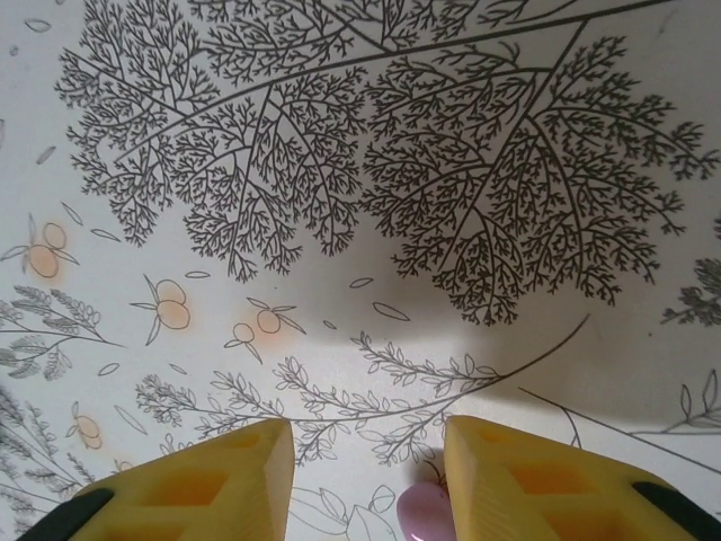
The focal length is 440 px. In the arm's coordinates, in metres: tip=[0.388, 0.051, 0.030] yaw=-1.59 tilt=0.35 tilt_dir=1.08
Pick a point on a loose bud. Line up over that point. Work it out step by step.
Loose bud: at (419, 516)
Where the gripper would land: (390, 394)
Offset right in the picture ≈ 0.010 m
Offset up in the picture ≈ -0.028 m
Picture right, in the arm's axes = (cos(yaw), sin(yaw)) = (cos(-1.59), sin(-1.59)) = (-0.019, -1.000)
Picture up, in the arm's axes = (-sin(yaw), cos(yaw)) = (1.000, -0.019)
Move = offset right × picture right + offset up × picture up = 0.010 × (-0.019, -1.000) + (-0.028) × (1.000, -0.019) = (-0.028, -0.009) m
Target = tip + move = (0.388, 0.051) + (-0.028, -0.009) = (0.360, 0.042) m
Length of the move = √((-0.028)² + (-0.009)²) = 0.029 m
Lined up before the move (within 0.02 m)? 0.029 ≥ 0.02, so no
